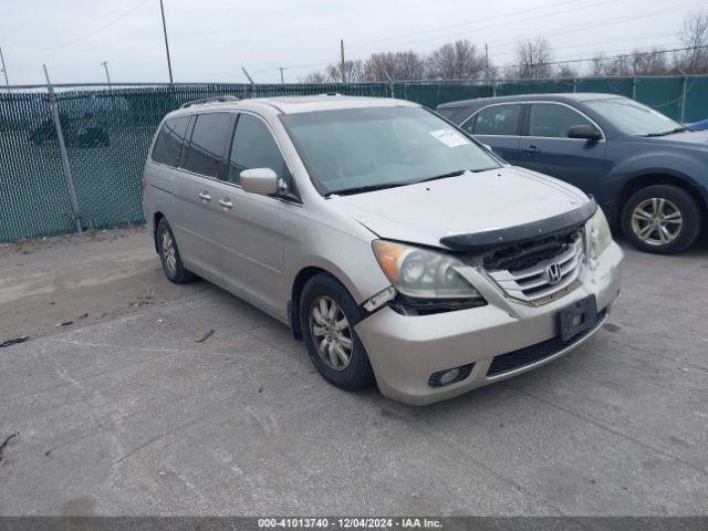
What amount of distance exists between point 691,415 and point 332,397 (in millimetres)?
1990

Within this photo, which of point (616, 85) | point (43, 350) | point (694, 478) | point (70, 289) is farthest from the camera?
point (616, 85)

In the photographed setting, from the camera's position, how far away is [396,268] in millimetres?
3029

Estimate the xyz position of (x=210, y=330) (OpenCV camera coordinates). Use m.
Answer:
(-1.18, 0.53, 4.83)

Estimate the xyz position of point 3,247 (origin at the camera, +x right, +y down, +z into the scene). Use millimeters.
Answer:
(-4868, -254, 8180)

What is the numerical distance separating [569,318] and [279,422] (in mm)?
1726

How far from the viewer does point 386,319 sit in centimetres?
304

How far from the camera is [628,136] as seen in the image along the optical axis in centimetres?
649

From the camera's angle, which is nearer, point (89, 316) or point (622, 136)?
point (89, 316)

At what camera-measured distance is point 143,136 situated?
29.4 feet

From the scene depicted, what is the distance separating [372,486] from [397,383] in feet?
1.80

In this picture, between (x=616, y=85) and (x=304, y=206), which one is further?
(x=616, y=85)

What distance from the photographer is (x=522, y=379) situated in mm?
3637

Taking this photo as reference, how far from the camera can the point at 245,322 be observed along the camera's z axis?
495cm

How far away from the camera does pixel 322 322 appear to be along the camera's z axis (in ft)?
11.8

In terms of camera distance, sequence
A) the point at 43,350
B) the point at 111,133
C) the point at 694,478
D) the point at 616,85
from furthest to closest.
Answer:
1. the point at 616,85
2. the point at 111,133
3. the point at 43,350
4. the point at 694,478

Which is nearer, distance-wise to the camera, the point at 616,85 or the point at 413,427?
the point at 413,427

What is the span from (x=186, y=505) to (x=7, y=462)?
1.15 metres

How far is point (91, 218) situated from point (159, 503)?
23.3 ft

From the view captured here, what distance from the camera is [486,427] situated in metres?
3.17

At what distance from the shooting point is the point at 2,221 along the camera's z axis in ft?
26.9

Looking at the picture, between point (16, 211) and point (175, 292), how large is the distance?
3902 mm

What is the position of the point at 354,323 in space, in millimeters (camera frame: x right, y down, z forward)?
(3, 320, 3240)
